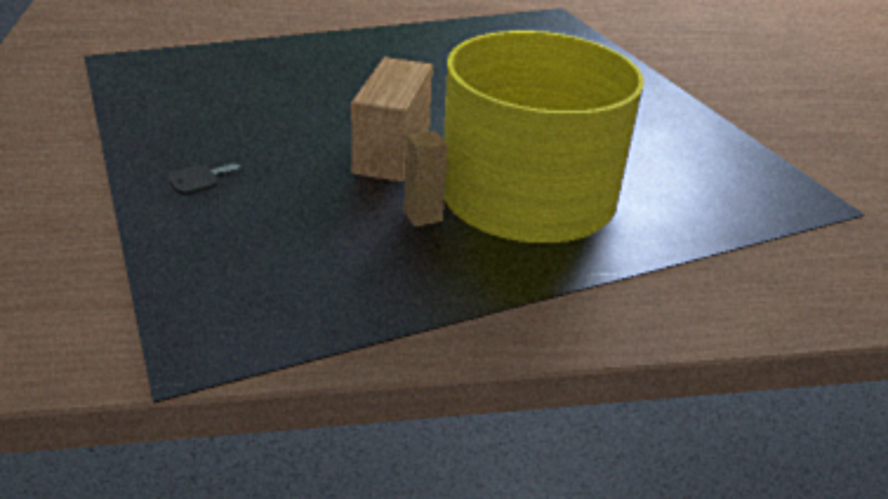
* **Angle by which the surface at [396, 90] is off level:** 1°
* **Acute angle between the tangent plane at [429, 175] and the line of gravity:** 0°
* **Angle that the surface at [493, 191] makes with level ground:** 90°
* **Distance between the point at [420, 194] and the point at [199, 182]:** 15.4 centimeters
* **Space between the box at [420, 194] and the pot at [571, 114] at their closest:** 1.1 centimeters
